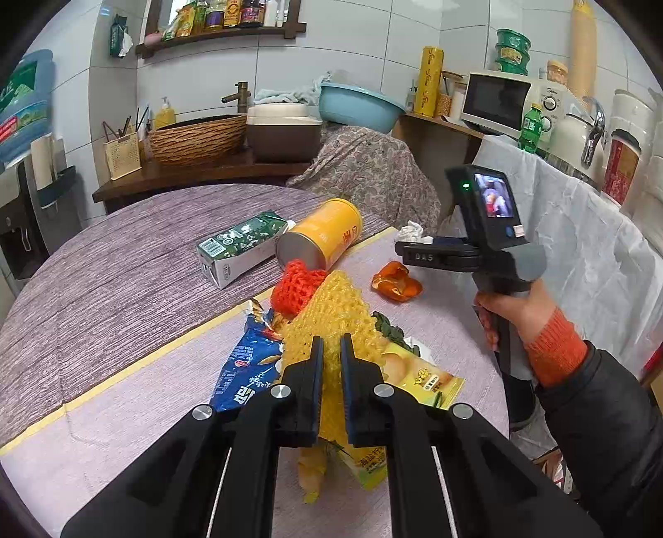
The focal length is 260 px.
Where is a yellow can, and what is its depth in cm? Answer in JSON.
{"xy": [318, 240], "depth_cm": 26.7}
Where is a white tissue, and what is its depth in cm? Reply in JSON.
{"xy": [410, 232], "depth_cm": 35.9}
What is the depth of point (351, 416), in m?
0.069
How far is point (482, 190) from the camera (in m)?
0.186
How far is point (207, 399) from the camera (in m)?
0.179
